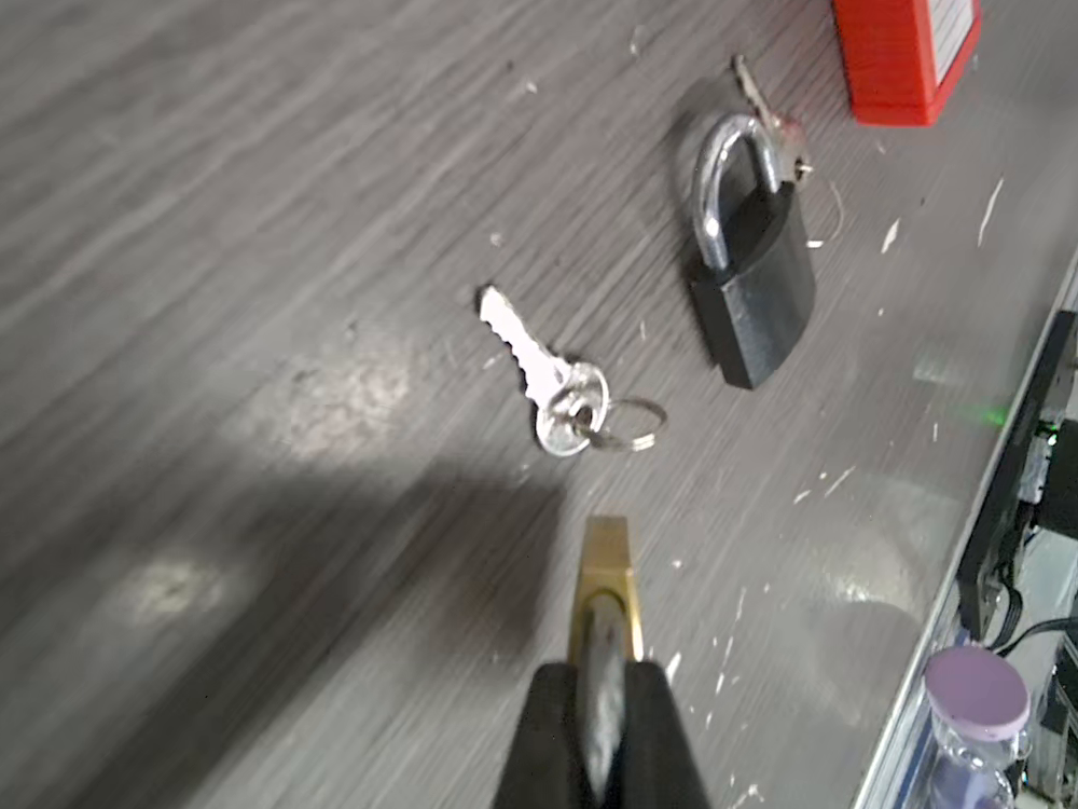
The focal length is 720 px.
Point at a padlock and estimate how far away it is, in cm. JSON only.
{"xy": [750, 288], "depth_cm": 13.9}
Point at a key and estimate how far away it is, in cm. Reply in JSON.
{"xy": [563, 387], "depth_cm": 11.9}
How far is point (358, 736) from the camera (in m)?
0.101
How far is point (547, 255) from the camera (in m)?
0.113
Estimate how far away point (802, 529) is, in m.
0.211
